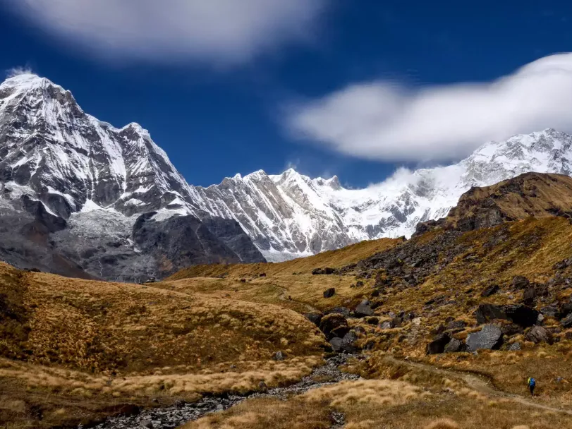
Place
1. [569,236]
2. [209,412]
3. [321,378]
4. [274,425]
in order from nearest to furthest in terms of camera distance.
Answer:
[274,425], [209,412], [321,378], [569,236]

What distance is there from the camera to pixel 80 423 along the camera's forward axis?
2565cm

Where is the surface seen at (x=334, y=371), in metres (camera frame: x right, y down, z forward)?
(5.47, 17.54, 46.63)

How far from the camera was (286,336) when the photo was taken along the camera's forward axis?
58154 millimetres

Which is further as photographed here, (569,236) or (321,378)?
(569,236)

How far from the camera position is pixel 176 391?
116 ft

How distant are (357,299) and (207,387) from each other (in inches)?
1842

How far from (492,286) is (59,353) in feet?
175

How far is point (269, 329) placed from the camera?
5946cm

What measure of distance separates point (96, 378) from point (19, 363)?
619 centimetres

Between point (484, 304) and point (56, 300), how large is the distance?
53458mm

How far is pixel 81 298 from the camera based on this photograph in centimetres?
5907

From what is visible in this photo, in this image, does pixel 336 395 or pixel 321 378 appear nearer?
pixel 336 395

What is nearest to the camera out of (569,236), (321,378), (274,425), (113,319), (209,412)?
(274,425)

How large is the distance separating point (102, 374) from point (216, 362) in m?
12.4

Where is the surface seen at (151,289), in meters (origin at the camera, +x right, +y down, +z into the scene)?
(-23.32, 13.07, 74.07)

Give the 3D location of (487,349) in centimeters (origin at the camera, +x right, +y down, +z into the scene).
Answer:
(1992, 1334, 4046)

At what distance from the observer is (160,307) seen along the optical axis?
61.7m

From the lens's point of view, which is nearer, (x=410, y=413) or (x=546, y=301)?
(x=410, y=413)

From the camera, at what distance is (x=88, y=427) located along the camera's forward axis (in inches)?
1010

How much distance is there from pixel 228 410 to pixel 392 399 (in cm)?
1203

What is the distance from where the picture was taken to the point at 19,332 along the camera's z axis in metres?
41.7

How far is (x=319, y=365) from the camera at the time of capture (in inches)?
1958
